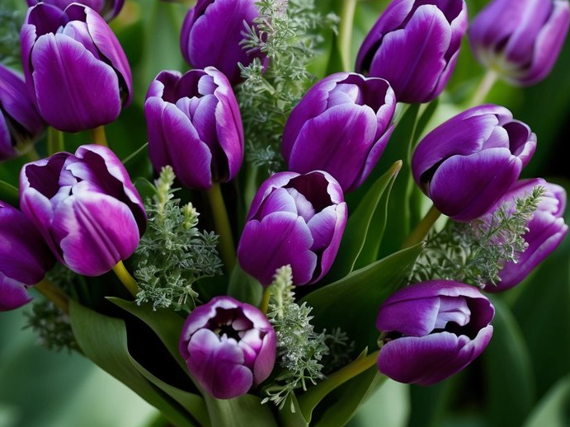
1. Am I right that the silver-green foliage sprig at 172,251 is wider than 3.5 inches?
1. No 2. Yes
1. No
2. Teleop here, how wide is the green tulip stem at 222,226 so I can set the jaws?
0.3 inches.
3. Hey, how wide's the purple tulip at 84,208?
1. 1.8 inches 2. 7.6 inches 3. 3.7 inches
1. 1.8 inches
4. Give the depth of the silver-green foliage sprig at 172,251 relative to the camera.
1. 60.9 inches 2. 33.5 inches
2. 33.5 inches
